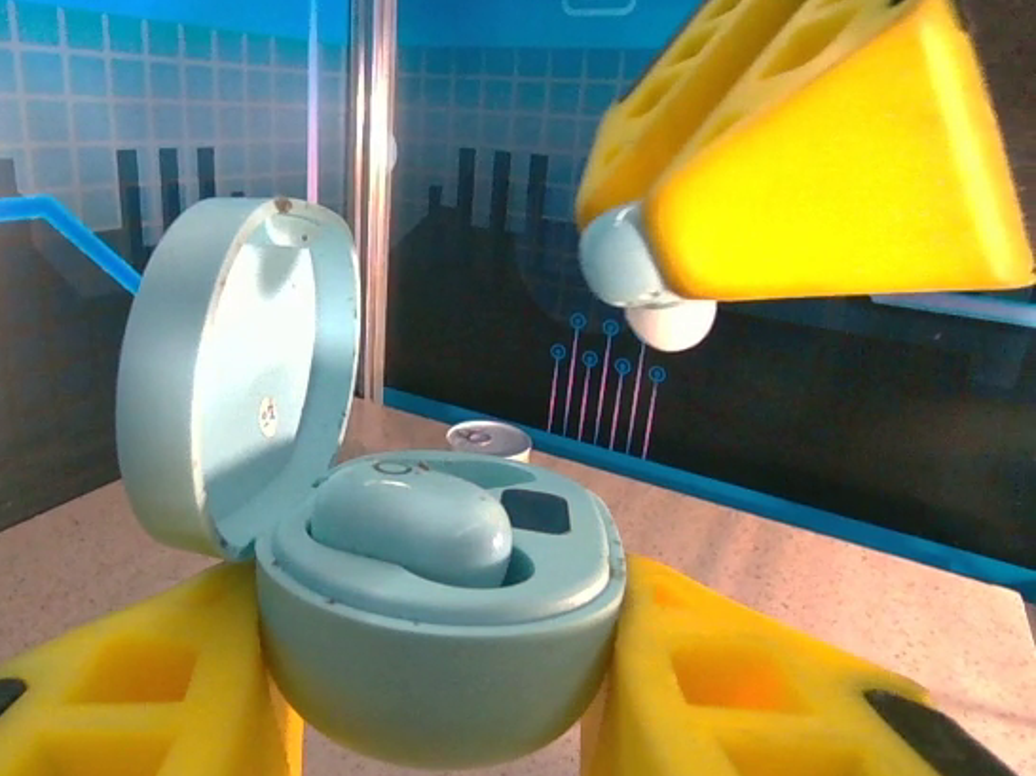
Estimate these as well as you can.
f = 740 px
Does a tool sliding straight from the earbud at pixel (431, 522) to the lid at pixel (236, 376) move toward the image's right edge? No.
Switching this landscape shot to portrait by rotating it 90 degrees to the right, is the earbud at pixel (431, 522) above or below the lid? Below.
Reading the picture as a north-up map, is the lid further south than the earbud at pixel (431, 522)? No.
